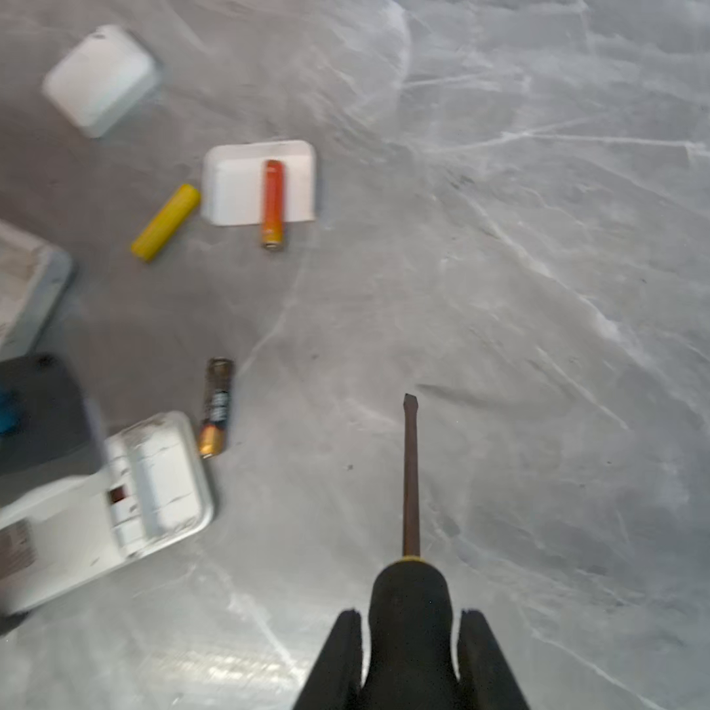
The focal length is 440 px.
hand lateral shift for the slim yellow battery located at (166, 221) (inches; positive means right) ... -5
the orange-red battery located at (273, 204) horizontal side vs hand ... left
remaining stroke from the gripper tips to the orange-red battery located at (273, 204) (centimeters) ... 17
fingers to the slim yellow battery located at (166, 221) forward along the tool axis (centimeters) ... 17
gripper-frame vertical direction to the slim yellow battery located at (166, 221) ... up
